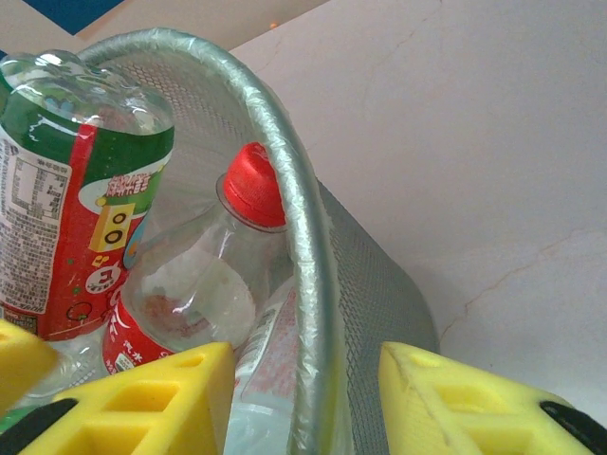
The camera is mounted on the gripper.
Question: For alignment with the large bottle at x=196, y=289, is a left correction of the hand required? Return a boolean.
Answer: True

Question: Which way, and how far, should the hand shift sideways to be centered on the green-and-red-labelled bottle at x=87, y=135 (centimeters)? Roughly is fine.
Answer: 7 cm to the left.

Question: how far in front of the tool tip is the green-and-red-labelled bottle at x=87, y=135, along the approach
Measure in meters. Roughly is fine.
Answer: ~0.05 m.

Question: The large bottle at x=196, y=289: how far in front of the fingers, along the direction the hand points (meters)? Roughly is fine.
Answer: ~0.05 m.

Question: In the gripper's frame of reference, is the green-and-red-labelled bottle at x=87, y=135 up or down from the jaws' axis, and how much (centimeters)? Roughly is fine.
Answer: 4 cm up.

